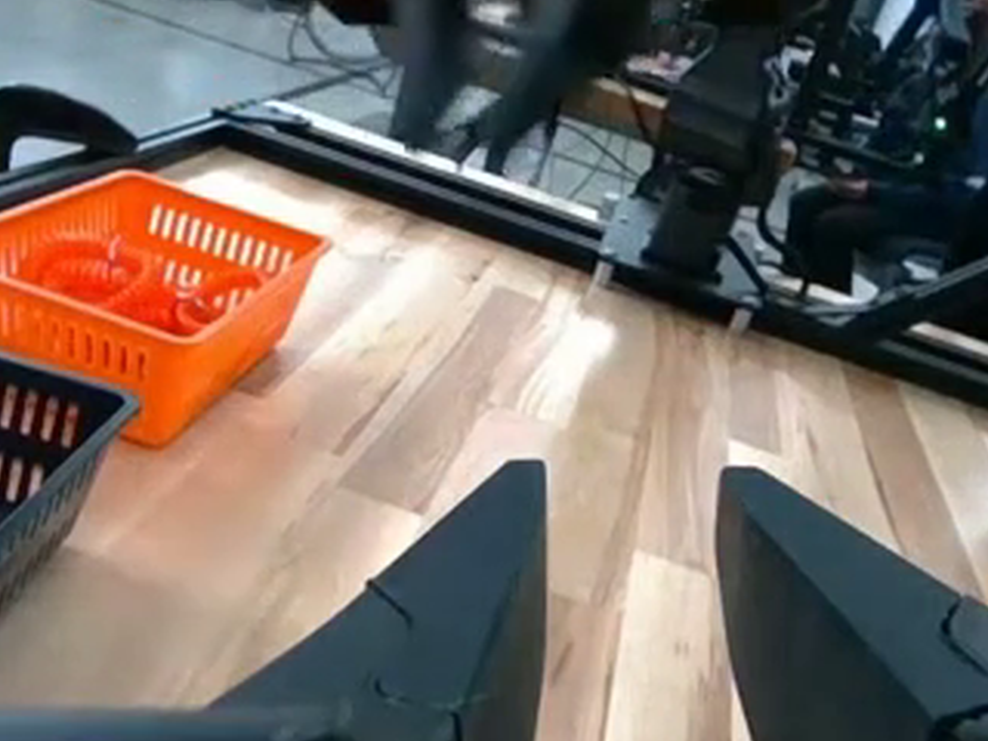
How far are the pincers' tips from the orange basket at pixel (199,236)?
~18 inches

